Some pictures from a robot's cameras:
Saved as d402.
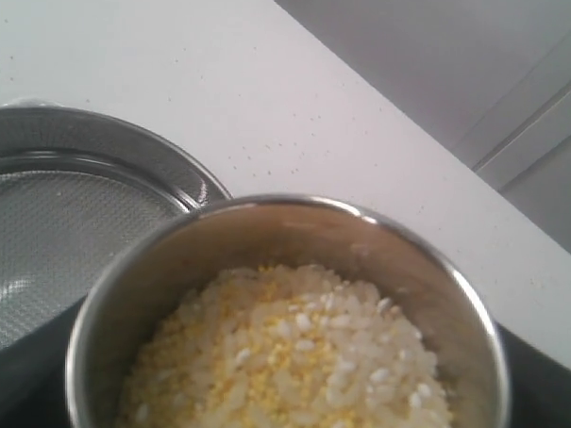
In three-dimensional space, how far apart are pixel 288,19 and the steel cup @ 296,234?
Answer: 42.4 cm
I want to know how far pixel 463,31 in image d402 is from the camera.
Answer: 79.5 cm
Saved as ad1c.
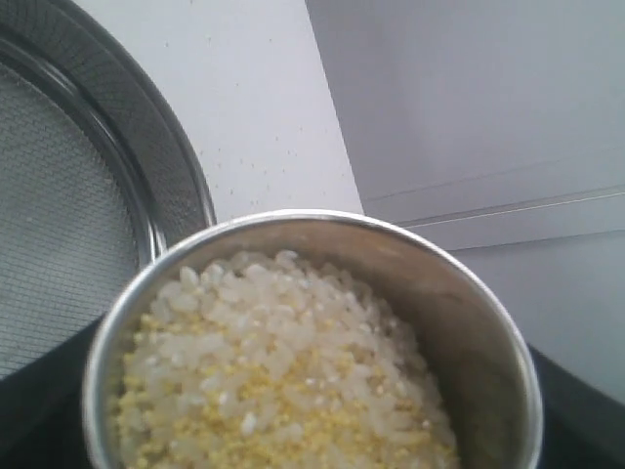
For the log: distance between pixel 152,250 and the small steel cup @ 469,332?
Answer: 19.0 cm
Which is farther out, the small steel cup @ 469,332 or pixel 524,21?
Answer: Pixel 524,21
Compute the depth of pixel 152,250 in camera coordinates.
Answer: 24.5 cm
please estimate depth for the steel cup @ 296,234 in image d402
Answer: 10.2 cm
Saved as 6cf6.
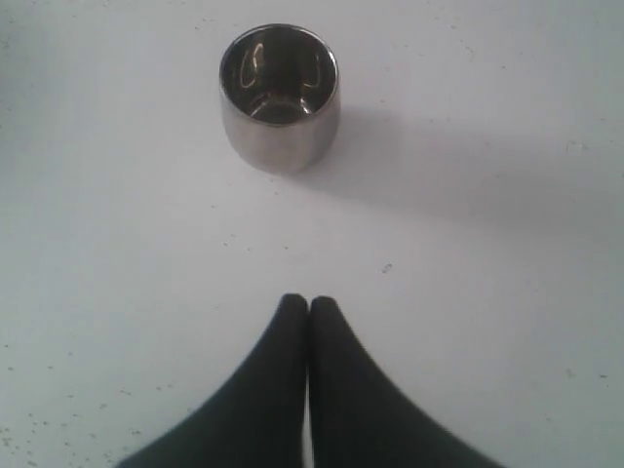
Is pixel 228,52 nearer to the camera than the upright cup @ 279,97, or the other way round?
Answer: Pixel 228,52
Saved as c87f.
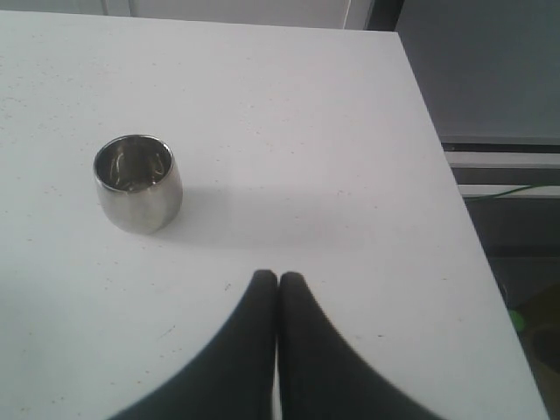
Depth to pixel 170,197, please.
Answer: 39.3 cm
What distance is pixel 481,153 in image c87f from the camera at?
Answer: 142.1 cm
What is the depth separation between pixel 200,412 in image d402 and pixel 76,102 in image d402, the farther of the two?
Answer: 26.9 cm
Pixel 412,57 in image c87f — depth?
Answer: 109.7 cm
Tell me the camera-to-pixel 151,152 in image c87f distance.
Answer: 40.6 cm
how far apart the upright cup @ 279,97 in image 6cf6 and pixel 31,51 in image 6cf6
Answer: 20.1 cm
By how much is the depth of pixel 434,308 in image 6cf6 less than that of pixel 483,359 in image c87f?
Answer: 6.6 cm
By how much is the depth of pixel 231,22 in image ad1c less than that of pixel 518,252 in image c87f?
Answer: 106.0 cm
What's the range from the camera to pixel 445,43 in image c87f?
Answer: 106.4 cm
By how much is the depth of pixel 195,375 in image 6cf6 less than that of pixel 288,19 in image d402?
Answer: 18.1 cm
